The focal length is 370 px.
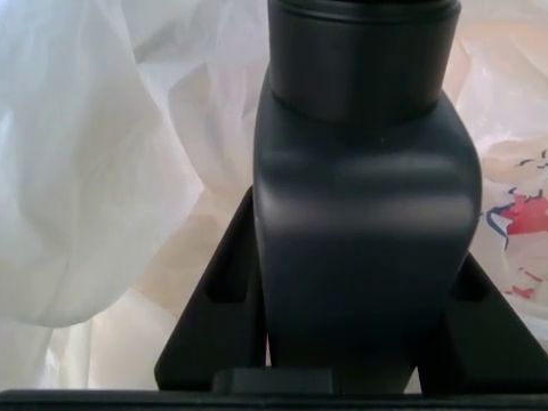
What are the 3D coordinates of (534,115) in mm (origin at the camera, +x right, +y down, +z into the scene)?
(143, -49, 192)

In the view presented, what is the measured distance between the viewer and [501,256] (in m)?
0.168

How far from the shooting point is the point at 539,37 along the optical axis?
162mm

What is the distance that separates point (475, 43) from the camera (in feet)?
0.581

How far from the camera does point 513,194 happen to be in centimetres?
19.6

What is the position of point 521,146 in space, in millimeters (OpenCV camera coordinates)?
(142, -34, 202)

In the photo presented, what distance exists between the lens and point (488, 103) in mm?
199

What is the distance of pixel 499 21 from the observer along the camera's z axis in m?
0.160

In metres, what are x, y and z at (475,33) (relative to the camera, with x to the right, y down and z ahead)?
(0.097, -0.083, 0.171)

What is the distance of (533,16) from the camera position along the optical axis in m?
0.154

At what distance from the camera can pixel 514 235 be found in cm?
17.7

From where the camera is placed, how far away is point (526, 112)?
194 millimetres
